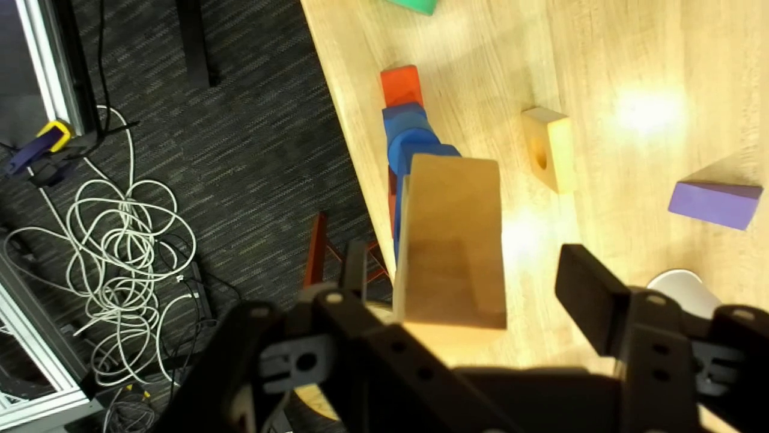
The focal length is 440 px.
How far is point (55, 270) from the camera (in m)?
1.558
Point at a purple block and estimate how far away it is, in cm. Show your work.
Position in the image: (717, 203)
Endpoints: (710, 221), (719, 184)
Size in the image = sqrt((719 - 710)**2 + (221 - 184)**2) = 38 px
True size ~ 4.3 cm
Depth = focal length * true size / size in the image = 440 * 4.3 / 38 = 49.8 cm
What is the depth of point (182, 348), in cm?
167.3
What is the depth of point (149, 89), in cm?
136.7
